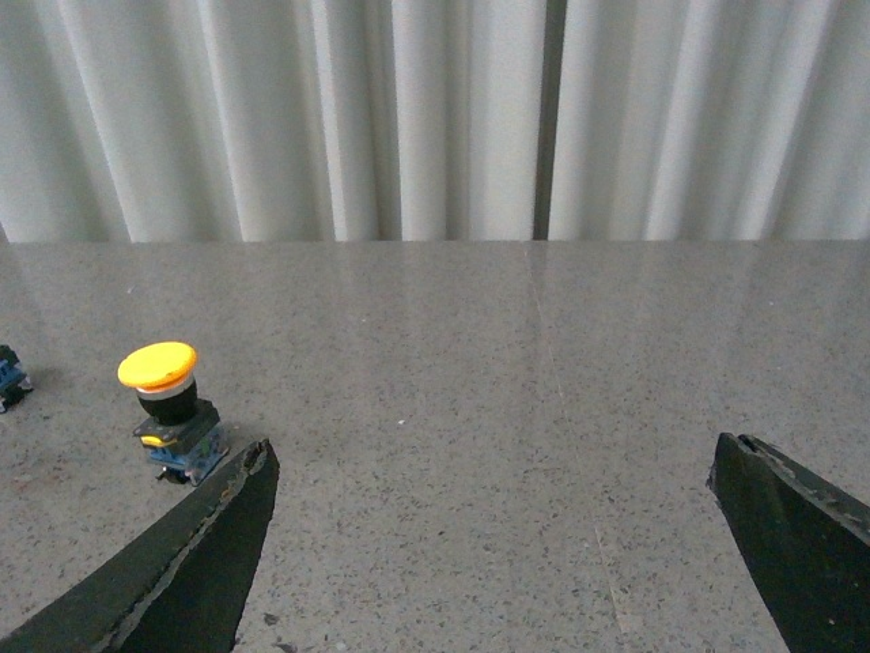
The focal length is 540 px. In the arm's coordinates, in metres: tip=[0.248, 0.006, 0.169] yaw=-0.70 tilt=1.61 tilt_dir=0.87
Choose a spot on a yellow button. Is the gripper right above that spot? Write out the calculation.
Yellow button: pixel (167, 407)
Going straight down, the gripper lands: below the image
Offset right in the image ≈ -0.157 m
Offset up in the image ≈ 0.158 m
Image right, in the arm's axes = (cos(yaw), sin(yaw)) = (cos(-0.70), sin(-0.70)) = (0.765, -0.644)
Image up, in the arm's axes = (-sin(yaw), cos(yaw)) = (0.644, 0.765)
Move = offset right × image right + offset up × image up = -0.157 × (0.765, -0.644) + 0.158 × (0.644, 0.765) = (-0.018, 0.222) m
Goal = tip + move = (0.248, 0.006) + (-0.018, 0.222) = (0.230, 0.228) m
Length of the move = √((-0.018)² + 0.222²) = 0.223 m
Lined up (within 0.02 m)? 0.223 ≥ 0.02, so no
